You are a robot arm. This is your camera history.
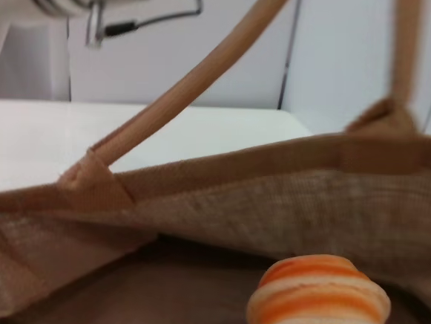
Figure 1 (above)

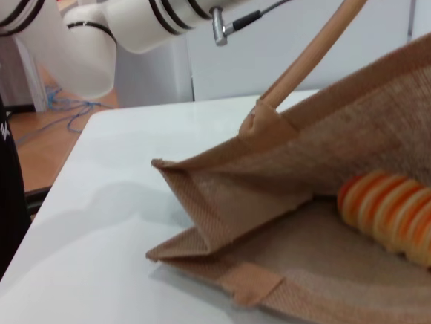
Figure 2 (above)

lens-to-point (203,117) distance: 74cm
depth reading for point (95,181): 57cm
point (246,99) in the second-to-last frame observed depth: 90cm
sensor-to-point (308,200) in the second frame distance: 46cm
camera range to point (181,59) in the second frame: 81cm
